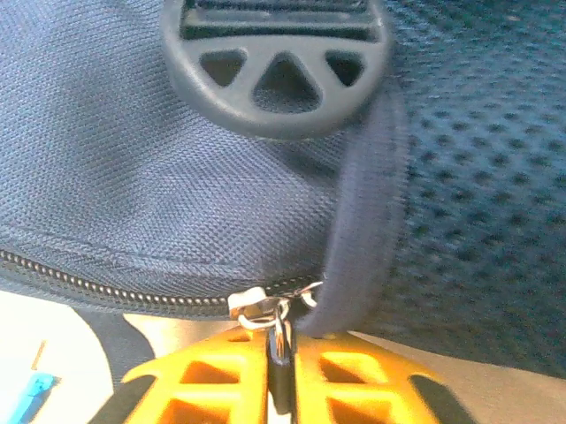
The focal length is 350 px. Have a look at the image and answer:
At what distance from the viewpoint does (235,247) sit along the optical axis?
0.254ft

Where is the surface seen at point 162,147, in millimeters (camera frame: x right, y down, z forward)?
(-29, -15, 85)

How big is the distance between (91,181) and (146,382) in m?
0.05

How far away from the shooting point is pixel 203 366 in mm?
72

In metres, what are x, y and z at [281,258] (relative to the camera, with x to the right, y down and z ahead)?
(0.000, 0.011, 0.078)

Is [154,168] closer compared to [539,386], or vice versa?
[154,168]

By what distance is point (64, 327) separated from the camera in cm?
19.0

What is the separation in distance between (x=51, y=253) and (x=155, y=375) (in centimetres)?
3.8

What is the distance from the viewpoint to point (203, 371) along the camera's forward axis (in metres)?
0.07

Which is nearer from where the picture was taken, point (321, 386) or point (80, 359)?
point (321, 386)

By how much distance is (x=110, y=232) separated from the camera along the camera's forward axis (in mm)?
80

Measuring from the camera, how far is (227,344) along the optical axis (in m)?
0.08

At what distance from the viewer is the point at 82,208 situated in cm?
8.0

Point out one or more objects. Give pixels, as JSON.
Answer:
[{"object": "dark strap", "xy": [354, 238]}, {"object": "plastic buckle", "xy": [276, 66]}]

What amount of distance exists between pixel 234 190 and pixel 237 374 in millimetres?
40

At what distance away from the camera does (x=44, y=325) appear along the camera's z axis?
192 millimetres

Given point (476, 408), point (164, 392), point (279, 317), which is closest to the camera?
point (164, 392)

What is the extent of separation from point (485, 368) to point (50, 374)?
0.21 m
